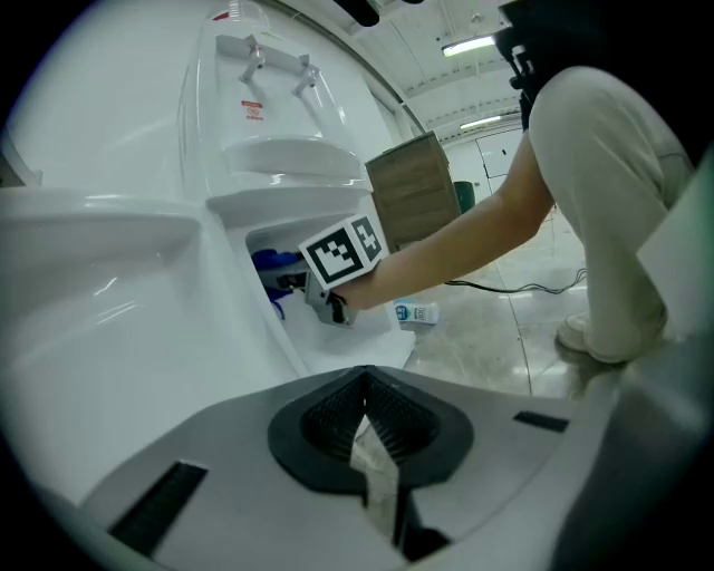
Let me know the depth of the surface at (230, 281). [cm]
13.5 cm
Depth reading at the surface at (289, 352)? [cm]
20.4 cm
Let me know the depth of the surface at (289, 330). [cm]
37.9 cm
Report the point-to-point distance between the surface at (318, 199) and the surface at (334, 292). [cm]
14.5 cm
